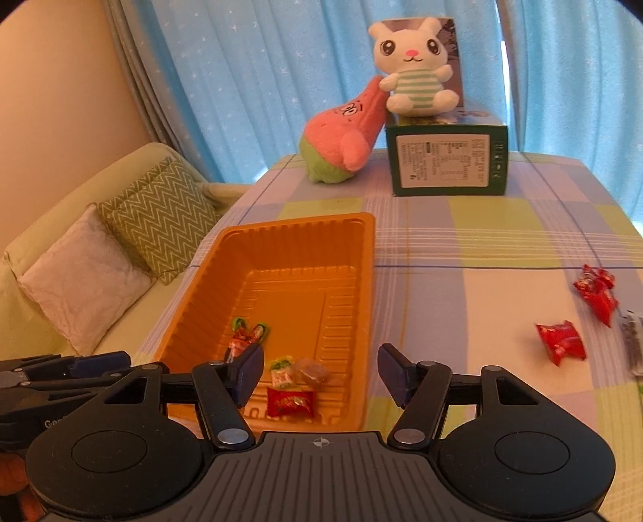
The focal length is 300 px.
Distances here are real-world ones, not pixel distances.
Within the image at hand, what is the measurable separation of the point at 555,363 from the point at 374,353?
18.9 centimetres

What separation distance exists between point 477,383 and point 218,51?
4.087 ft

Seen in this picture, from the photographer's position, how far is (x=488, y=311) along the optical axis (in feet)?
0.98

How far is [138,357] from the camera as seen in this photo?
1.190 ft

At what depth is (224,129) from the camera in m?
1.13

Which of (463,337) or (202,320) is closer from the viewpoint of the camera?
(463,337)

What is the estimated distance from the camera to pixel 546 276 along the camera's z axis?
0.31 m

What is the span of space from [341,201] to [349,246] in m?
0.17

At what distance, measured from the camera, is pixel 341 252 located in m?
0.39

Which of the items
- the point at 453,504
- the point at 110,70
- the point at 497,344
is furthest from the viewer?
the point at 110,70

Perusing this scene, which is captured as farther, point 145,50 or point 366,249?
point 145,50

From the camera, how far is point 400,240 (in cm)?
41.2

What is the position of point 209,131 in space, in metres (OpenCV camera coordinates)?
(-0.494, -0.657, 1.164)

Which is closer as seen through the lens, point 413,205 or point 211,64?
point 413,205

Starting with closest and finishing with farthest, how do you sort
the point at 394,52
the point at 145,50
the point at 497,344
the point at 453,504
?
the point at 453,504, the point at 497,344, the point at 394,52, the point at 145,50

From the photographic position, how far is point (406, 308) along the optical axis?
332mm

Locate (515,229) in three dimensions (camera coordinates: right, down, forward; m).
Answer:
(0.290, -0.072, 0.376)

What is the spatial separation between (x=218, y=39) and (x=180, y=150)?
0.63 metres

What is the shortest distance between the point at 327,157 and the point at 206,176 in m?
1.07

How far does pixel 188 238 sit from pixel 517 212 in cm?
107.4

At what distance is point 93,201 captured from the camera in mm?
932

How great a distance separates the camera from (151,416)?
0.191ft

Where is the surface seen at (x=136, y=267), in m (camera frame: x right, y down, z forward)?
(-0.721, -0.043, 1.027)
